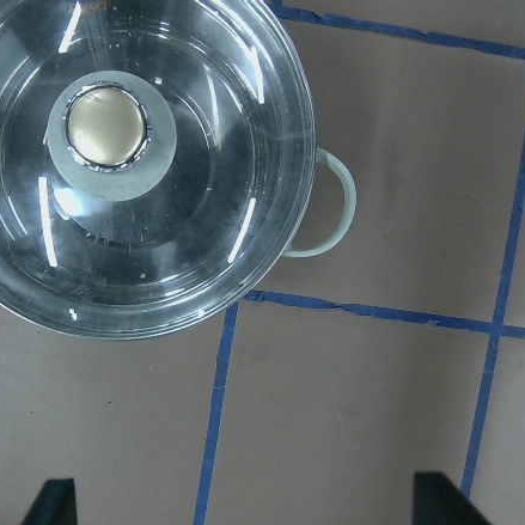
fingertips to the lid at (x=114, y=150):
7 inches
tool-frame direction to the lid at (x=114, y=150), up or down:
up
